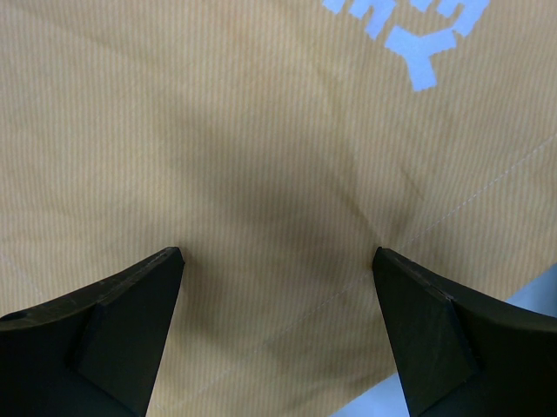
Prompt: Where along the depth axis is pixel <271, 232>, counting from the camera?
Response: The depth of pixel <271, 232> is 14.3 cm.

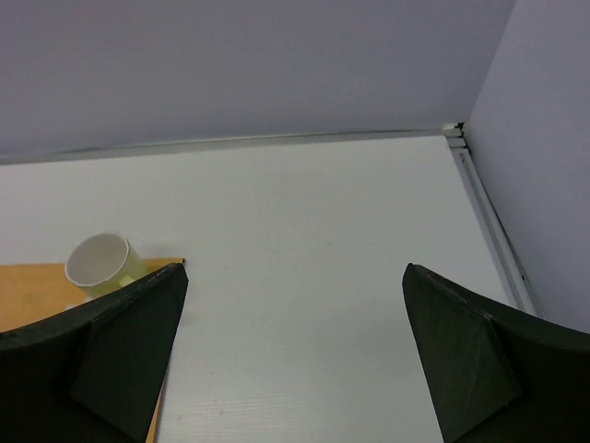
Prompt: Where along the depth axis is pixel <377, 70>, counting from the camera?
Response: The depth of pixel <377, 70> is 62.8 cm.

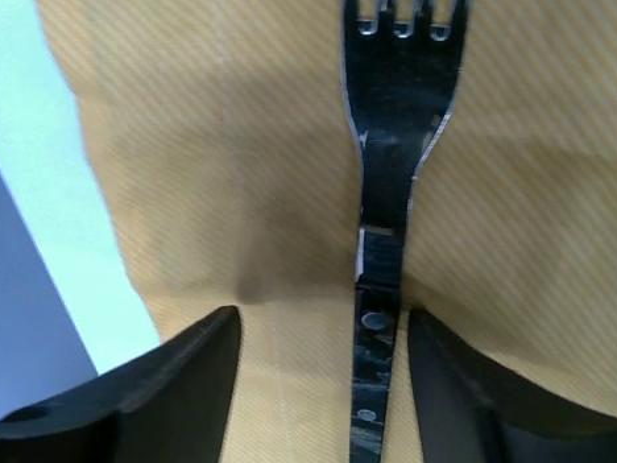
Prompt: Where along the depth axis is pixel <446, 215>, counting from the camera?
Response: The depth of pixel <446, 215> is 11.6 cm.

